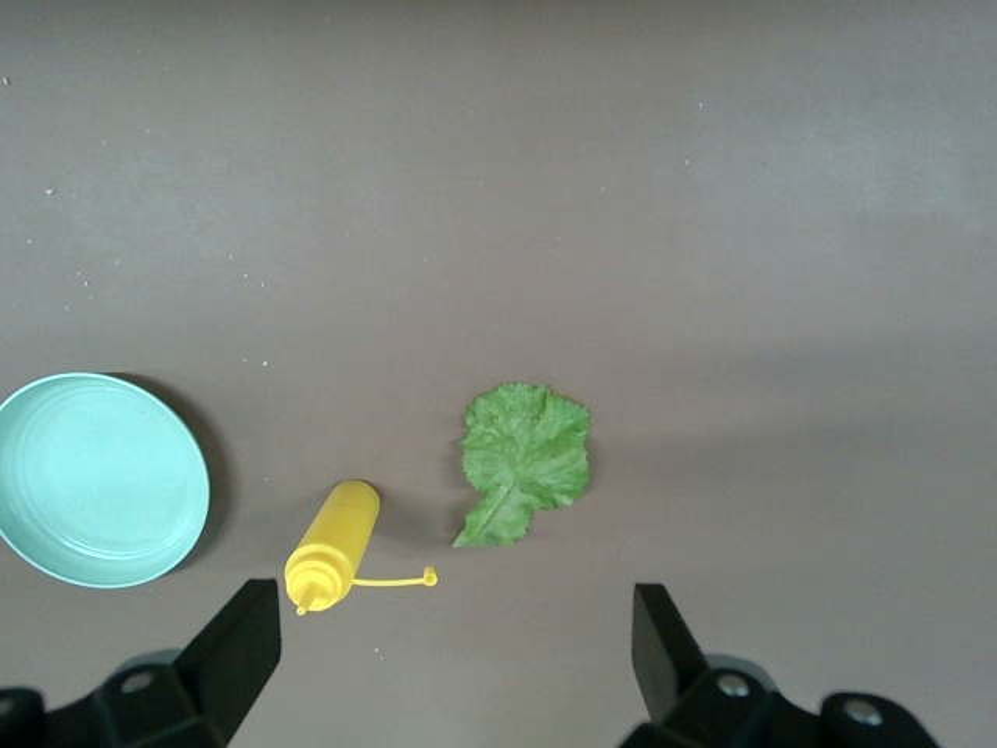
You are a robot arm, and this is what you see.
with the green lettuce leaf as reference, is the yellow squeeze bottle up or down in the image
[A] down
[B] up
A
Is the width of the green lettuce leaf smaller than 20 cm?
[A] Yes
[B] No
A
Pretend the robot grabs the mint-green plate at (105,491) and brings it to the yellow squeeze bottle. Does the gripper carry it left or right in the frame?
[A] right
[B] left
A
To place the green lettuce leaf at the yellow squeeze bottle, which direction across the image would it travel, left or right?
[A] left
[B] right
A
